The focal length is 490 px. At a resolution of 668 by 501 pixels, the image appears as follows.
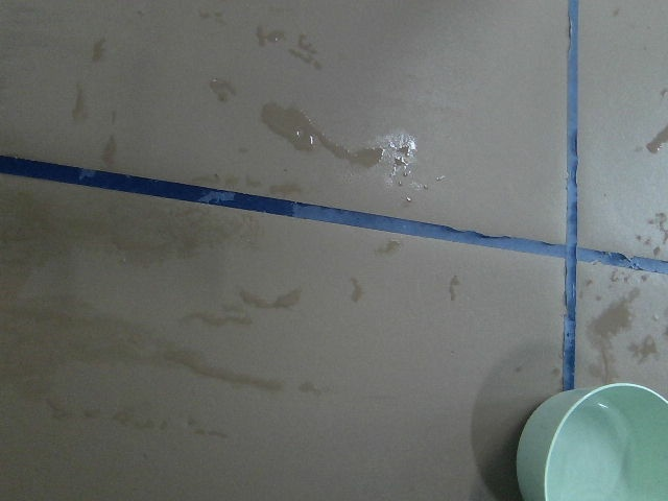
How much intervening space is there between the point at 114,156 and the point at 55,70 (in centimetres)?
5.9

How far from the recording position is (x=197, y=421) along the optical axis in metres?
0.279

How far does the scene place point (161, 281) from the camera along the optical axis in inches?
11.14

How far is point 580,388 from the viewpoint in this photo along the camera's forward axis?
0.325 meters

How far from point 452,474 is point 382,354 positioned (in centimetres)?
9.2

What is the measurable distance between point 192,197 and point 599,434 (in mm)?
323

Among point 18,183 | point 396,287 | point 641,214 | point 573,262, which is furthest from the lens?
point 641,214

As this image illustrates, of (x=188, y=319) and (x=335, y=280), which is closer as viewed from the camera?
(x=188, y=319)

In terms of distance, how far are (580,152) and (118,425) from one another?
372 mm

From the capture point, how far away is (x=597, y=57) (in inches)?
15.48

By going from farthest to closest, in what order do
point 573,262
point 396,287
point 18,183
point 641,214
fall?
point 641,214, point 573,262, point 396,287, point 18,183

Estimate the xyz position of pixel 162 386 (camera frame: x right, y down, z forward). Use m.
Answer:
(-0.098, 0.076, 0.277)

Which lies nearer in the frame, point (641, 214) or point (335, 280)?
point (335, 280)

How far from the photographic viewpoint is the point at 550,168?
1.206 feet

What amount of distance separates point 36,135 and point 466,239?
27.6 centimetres

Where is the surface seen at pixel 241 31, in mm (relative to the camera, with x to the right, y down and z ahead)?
(-60, -144, 314)

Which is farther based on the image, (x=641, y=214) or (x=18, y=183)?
(x=641, y=214)

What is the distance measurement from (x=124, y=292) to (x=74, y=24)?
16.2cm

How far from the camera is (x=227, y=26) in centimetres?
31.2

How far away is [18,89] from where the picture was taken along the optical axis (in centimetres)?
27.4

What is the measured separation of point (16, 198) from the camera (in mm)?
267

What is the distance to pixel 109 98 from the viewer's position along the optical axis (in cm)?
28.7

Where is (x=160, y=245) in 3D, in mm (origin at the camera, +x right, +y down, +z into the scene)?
(-102, -4, 285)
